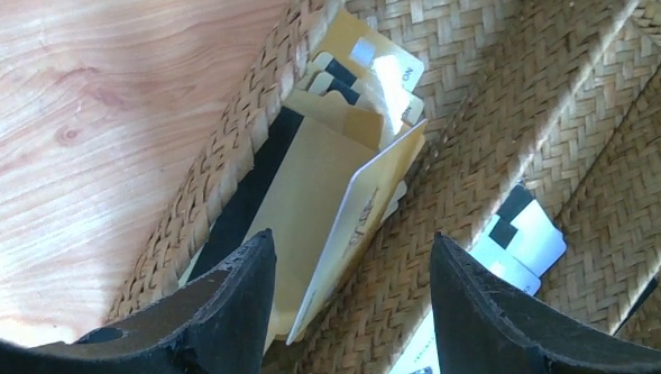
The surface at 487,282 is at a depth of 0.101 m.
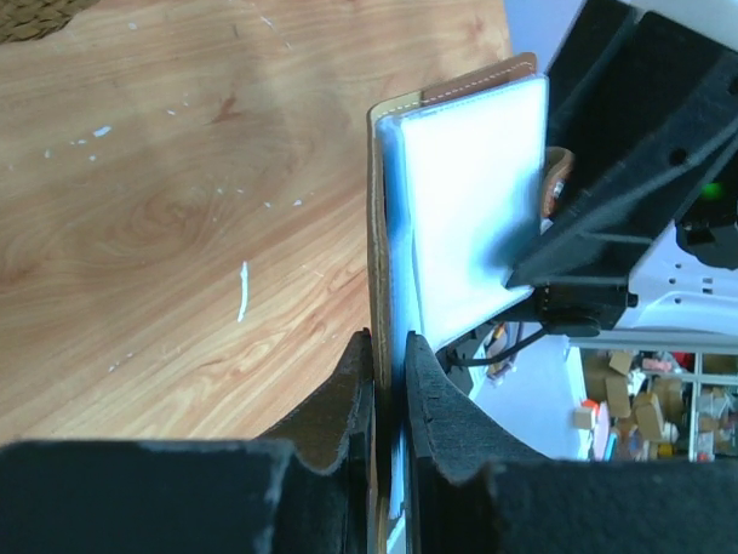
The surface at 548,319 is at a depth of 0.501 m.
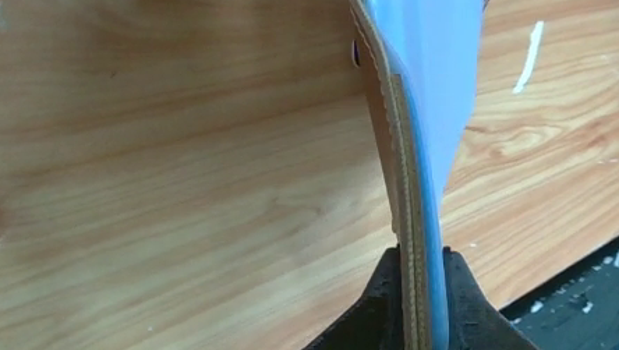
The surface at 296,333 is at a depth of 0.222 m.
